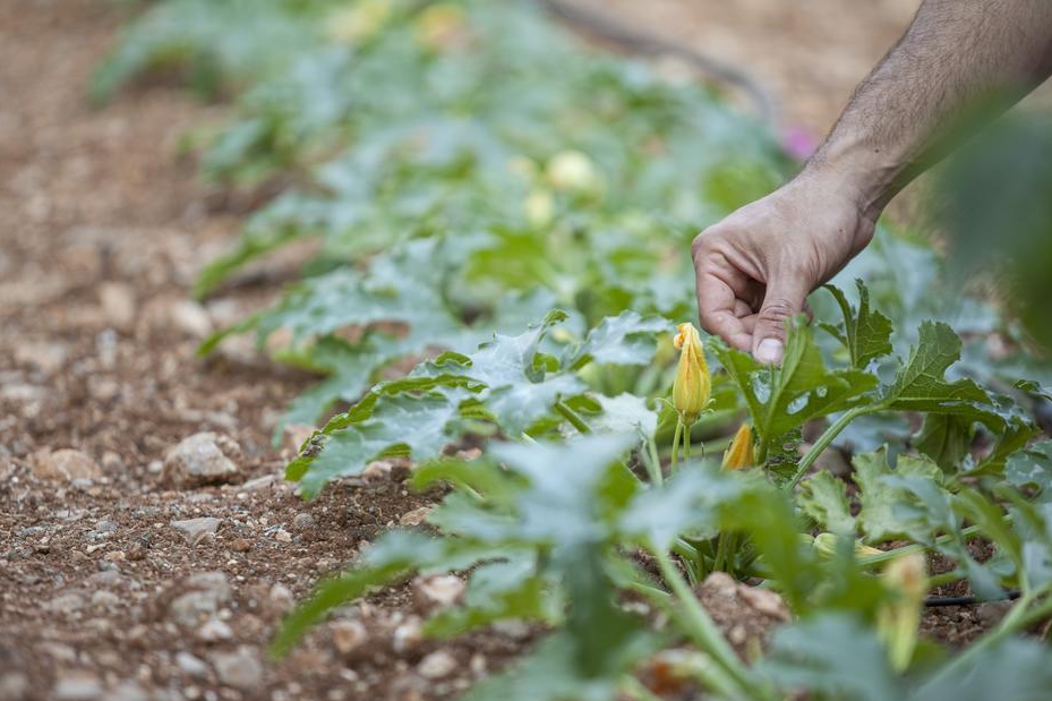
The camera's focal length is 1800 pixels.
breadth of the yellow squash flower at column 903, row 608: 1.0 inches
the green plant stem at column 704, row 627 depth from viewpoint: 42.1 inches
camera depth of the yellow squash flower at column 903, row 608: 41.7 inches
